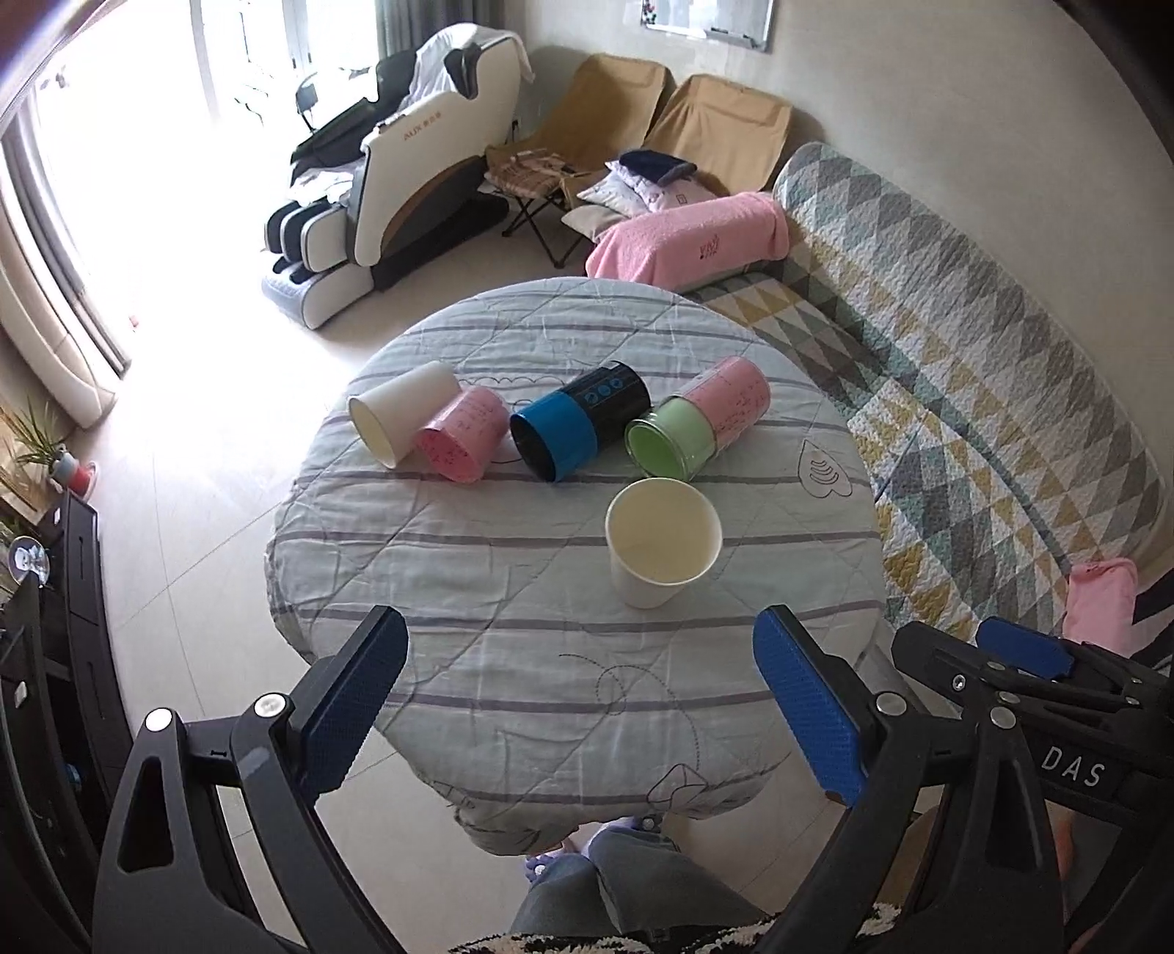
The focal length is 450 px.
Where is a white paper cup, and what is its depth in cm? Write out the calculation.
Position in the image: (662, 528)
Edge pixels: (609, 549), (722, 532)
Span in the image = √((722 - 609)² + (549 - 532)²) = 114 px
Real span ≈ 7.4 cm
Depth = focal length × real span / span in the image = 450 × 7.4 / 114 = 29.2 cm
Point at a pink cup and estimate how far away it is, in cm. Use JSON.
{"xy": [462, 439], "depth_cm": 33.4}
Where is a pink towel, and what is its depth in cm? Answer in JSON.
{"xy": [670, 249], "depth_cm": 91.2}
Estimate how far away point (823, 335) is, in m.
1.069
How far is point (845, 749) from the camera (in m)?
0.061
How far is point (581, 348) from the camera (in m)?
0.474
